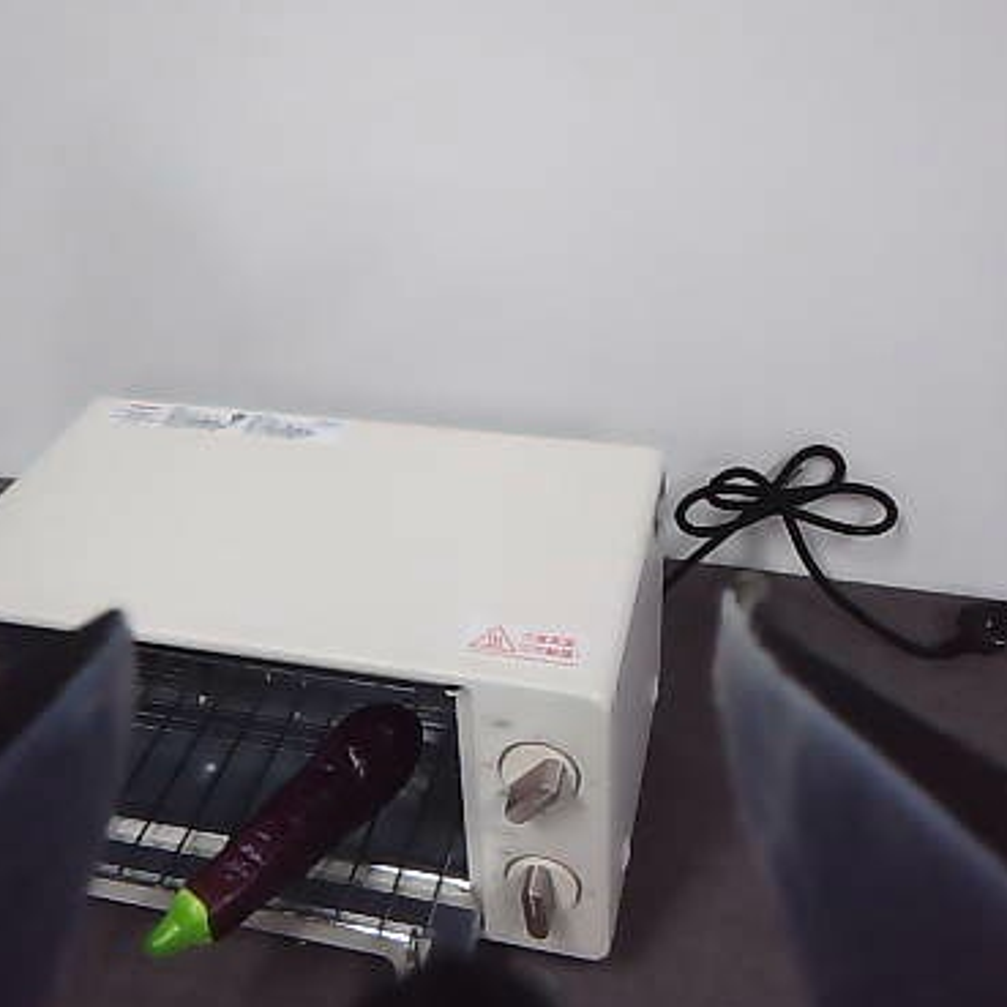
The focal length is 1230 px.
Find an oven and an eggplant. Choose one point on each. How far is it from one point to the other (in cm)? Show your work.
Oven: pixel (320, 547), depth ≈ 63.3 cm
Eggplant: pixel (282, 822), depth ≈ 59.0 cm
Gap across the image ≈ 12.8 cm
Depth gap = 63.3 - 59.0 = 4.3 cm
Total distance = √(gap across the image² + depth gap²) = √(12.8² + 4.3²) = 13.5 cm
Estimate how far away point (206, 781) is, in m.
0.721
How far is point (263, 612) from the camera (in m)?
0.590
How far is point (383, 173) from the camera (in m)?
0.853
